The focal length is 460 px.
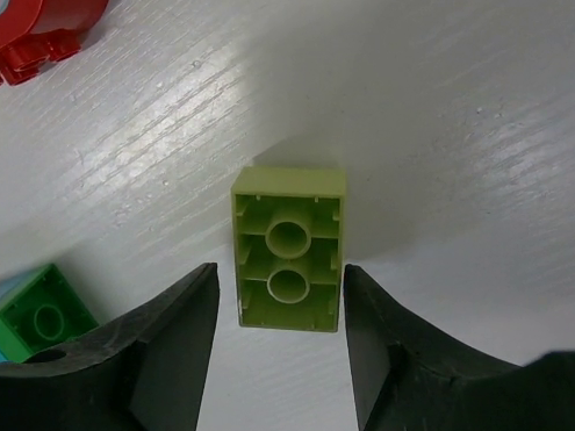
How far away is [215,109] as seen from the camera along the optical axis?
0.140m

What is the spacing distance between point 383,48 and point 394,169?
36 millimetres

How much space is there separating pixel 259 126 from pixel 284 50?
0.023m

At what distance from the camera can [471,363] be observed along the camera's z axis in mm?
71

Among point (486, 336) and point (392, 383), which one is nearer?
point (392, 383)

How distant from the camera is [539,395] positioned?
0.117 feet

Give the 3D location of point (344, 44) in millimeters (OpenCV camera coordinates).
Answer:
(16, -48, 128)

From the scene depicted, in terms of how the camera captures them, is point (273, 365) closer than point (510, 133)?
No

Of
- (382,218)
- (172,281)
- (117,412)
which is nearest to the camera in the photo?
(117,412)

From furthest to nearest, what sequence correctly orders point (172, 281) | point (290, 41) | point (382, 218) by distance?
point (172, 281)
point (382, 218)
point (290, 41)

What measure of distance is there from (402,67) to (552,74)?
42mm

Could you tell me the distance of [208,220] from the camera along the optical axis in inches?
6.17

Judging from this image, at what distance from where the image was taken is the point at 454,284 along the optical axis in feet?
0.514

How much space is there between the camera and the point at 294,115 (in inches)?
5.44

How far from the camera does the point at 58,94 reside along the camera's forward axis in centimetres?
14.4

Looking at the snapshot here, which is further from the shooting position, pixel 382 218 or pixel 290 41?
pixel 382 218

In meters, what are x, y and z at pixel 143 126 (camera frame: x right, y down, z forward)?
(-0.046, -0.028, 0.145)

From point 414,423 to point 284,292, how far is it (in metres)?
0.076

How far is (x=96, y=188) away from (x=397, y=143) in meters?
0.101

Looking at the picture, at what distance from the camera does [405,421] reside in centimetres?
6.7

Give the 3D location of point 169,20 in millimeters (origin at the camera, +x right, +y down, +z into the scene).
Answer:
(-34, -56, 131)

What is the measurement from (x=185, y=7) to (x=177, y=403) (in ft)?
0.343

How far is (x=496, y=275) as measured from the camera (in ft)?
0.503
